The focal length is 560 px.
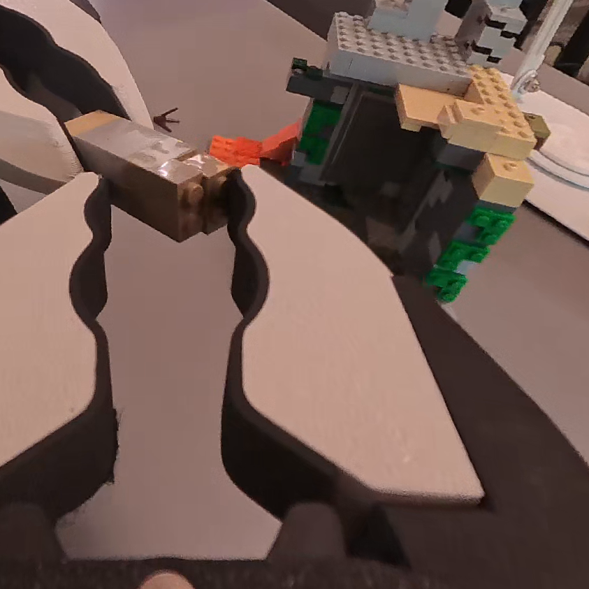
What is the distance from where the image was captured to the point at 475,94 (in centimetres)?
27.2

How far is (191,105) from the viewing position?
0.38m

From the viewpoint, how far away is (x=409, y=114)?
0.26m

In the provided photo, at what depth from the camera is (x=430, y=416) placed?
0.08 meters

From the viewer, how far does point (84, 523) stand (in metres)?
0.19

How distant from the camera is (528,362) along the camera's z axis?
30.8 centimetres
